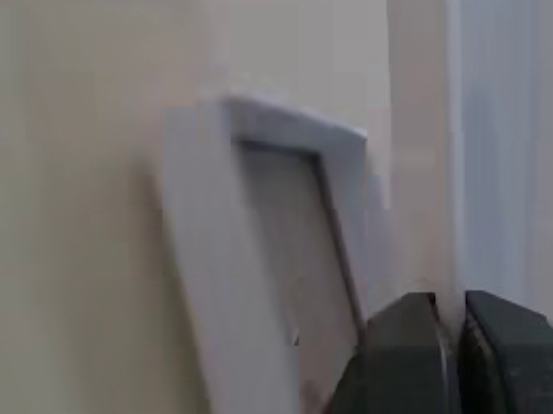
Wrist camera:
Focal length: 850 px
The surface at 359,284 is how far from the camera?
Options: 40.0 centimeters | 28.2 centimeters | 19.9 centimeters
28.2 centimeters
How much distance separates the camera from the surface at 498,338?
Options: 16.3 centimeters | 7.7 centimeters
7.7 centimeters
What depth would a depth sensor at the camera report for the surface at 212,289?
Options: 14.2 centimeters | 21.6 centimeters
21.6 centimeters
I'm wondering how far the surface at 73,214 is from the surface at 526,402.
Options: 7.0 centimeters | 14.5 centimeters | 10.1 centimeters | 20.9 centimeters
14.5 centimeters
